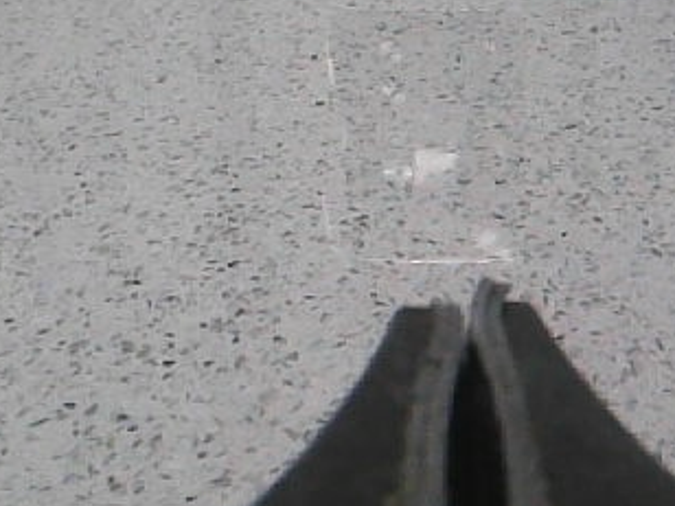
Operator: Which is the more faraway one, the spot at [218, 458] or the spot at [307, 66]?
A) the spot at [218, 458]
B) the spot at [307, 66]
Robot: B)
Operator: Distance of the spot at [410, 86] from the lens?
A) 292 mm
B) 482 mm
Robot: A)
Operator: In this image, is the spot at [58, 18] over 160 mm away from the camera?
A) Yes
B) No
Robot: A)
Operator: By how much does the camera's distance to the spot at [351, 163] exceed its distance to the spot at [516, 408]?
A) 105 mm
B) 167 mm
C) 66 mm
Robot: B)
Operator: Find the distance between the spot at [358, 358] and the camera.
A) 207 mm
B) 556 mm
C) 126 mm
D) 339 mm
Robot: A)
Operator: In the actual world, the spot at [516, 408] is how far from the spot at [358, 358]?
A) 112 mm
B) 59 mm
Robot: A)
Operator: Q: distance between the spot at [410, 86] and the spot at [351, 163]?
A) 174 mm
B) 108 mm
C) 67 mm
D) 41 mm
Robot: D)
